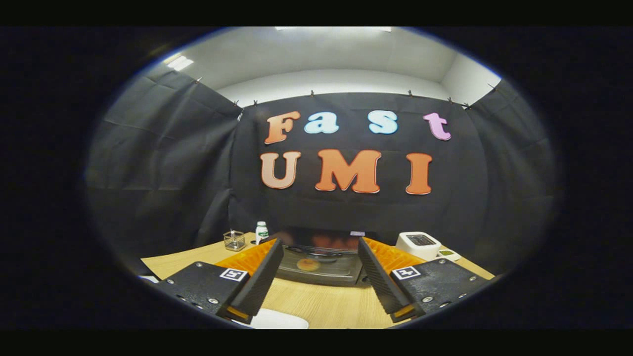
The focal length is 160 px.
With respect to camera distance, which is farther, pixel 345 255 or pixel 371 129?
pixel 371 129

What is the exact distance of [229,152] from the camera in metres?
1.100

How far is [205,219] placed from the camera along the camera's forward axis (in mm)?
918

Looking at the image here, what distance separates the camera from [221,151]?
1030 millimetres

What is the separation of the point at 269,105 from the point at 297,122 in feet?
1.212

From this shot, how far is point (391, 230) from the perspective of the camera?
828mm

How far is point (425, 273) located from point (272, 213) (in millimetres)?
1036

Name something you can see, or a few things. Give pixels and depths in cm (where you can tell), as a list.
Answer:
- dark glass-fronted toaster oven (318, 261)
- small clear glass container (235, 241)
- pale wooden desk (316, 302): 33.1 cm
- white slotted toaster (418, 244): 42.9 cm
- green label (262, 233): 62.2 cm

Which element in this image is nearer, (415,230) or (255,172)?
(415,230)

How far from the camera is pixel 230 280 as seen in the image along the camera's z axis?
2.43 inches

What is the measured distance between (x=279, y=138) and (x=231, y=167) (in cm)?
45.9

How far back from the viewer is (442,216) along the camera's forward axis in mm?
754

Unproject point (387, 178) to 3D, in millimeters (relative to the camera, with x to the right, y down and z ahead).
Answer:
(380, -38, 868)

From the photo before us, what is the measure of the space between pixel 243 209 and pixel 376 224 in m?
0.904

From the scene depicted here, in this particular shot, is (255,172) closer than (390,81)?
Yes

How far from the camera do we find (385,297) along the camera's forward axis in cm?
6.6

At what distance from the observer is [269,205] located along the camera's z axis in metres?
1.028

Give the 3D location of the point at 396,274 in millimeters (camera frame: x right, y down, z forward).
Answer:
(43, 59, 72)
